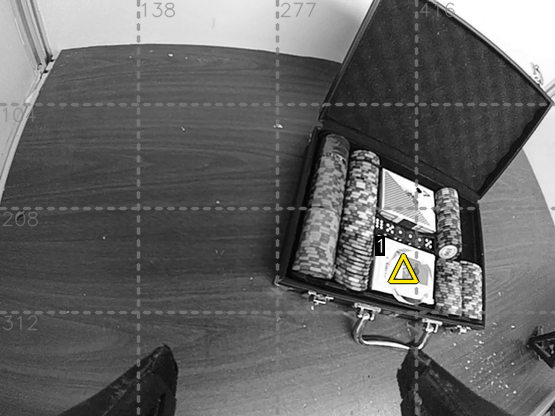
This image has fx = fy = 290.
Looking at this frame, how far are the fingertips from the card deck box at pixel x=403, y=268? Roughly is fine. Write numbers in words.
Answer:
twenty-six centimetres
